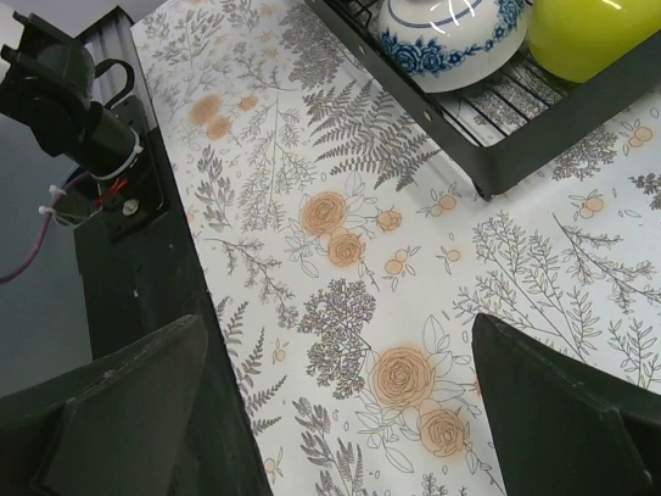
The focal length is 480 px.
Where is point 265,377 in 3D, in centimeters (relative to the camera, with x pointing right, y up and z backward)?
(-4.5, -9.1, -33.6)

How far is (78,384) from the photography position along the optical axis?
0.292 ft

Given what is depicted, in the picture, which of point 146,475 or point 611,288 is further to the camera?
point 611,288

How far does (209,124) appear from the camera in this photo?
493 mm

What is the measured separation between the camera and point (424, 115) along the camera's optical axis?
1.060 feet

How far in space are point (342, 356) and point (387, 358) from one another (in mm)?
32

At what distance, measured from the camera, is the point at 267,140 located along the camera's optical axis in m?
0.448

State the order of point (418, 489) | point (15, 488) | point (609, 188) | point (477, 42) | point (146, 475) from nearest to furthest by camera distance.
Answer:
point (15, 488)
point (146, 475)
point (418, 489)
point (609, 188)
point (477, 42)

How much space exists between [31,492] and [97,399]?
0.019 m

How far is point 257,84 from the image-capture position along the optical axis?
492 millimetres

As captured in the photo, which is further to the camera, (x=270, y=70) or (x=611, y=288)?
(x=270, y=70)

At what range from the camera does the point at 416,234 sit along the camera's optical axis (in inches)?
13.36

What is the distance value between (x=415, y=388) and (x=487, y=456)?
0.056 m

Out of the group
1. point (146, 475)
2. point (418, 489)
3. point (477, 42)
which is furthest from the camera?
point (477, 42)

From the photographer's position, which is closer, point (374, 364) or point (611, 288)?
point (611, 288)

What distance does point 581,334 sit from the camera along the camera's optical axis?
26.7cm

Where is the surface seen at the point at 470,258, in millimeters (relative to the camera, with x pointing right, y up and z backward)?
(93, -7, -315)

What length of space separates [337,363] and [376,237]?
9.6 cm

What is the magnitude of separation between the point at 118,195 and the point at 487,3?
0.380 meters

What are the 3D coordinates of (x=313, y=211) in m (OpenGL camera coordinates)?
(-0.014, 0.029, -0.387)

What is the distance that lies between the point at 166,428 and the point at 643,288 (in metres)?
0.265

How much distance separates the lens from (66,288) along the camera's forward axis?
47.1 centimetres

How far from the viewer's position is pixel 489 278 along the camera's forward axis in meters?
0.303
